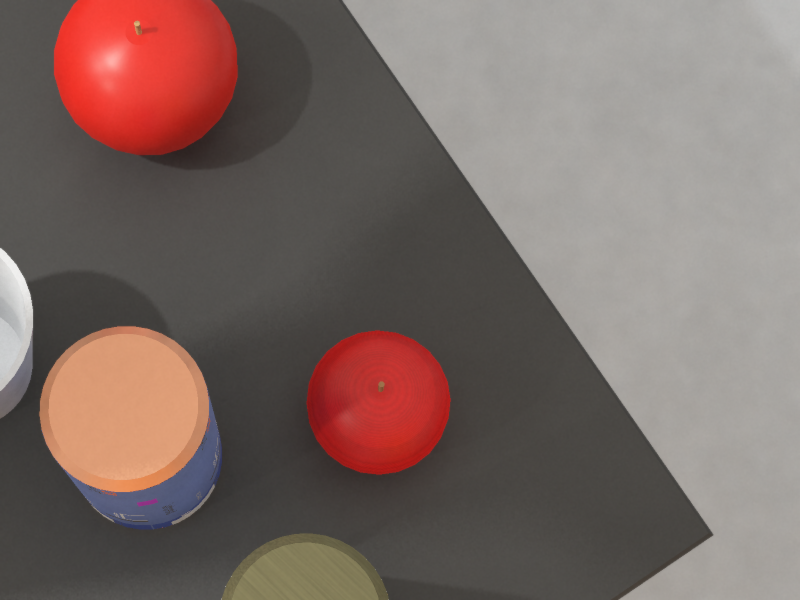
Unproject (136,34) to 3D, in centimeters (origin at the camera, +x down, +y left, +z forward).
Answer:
(-11.5, 11.4, 84.1)

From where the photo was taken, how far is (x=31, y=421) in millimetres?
875

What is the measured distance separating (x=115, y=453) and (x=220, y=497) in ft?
0.417

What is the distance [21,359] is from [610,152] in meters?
0.932

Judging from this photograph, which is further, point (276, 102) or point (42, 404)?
point (276, 102)

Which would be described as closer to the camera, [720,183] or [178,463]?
[178,463]

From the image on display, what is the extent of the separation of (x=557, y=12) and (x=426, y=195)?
0.805 meters

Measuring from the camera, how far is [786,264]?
1633 mm

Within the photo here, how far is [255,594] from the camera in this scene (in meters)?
0.740

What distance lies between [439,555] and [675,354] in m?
0.774

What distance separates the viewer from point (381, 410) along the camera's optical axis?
2.707 ft

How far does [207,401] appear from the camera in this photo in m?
0.761

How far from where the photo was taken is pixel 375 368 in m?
0.830

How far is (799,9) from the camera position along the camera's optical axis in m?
1.690

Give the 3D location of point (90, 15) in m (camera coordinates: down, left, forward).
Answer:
(-0.124, 0.135, 0.849)

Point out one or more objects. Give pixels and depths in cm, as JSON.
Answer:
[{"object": "can", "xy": [133, 426], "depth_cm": 75.3}]

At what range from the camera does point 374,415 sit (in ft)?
2.707

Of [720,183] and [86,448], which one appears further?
[720,183]
